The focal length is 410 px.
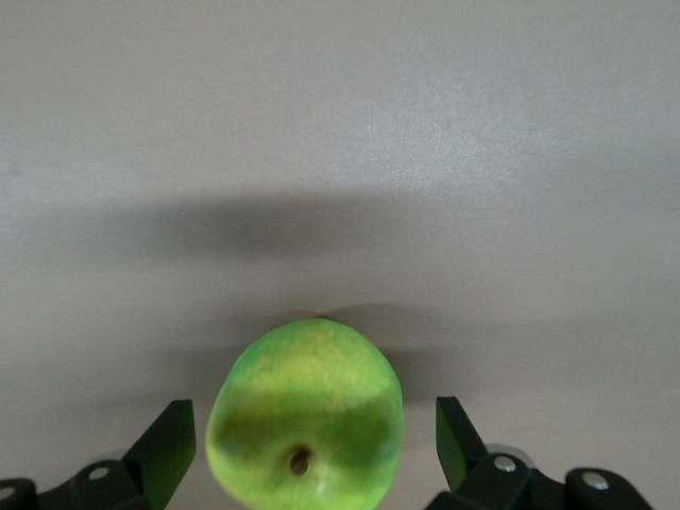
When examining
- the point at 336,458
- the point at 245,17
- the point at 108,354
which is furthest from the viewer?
the point at 108,354

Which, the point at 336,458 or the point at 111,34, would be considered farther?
the point at 111,34

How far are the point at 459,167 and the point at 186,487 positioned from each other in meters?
0.214

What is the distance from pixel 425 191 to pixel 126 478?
0.152m

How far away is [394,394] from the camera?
0.167 m

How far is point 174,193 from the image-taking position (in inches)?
7.50

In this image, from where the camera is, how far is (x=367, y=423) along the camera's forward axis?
0.490 ft

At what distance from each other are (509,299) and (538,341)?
2.6 cm

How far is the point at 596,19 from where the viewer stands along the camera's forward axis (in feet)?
0.569

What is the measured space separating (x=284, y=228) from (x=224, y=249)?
3.0 centimetres

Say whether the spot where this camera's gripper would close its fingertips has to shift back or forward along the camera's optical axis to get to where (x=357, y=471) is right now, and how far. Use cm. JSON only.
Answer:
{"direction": "back", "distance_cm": 2.0}

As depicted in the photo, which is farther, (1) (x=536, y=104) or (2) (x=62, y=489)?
(1) (x=536, y=104)

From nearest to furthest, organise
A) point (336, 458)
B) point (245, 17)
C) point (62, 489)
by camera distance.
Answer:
point (62, 489) < point (336, 458) < point (245, 17)

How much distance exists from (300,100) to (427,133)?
59 millimetres

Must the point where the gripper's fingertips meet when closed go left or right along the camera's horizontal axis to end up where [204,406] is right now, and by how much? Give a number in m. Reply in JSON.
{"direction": "left", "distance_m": 0.059}

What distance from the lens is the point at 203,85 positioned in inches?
7.17

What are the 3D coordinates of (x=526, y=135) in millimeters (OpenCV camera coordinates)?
(82, -54, 182)

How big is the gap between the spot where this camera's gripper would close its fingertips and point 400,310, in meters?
0.061

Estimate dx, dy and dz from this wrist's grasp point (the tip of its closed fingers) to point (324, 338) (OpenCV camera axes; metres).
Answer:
(0.003, -0.026, 0.005)

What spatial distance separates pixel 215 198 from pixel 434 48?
118mm

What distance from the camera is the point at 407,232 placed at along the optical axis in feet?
0.627

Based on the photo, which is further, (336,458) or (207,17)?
(207,17)

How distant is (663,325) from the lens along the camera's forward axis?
0.641 feet

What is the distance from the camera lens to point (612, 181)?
185 mm

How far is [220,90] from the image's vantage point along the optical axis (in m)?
0.182

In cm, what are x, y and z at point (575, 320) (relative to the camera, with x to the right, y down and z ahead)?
(11.2, 3.1, 19.6)

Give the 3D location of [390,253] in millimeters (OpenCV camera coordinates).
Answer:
(22, -2, 193)
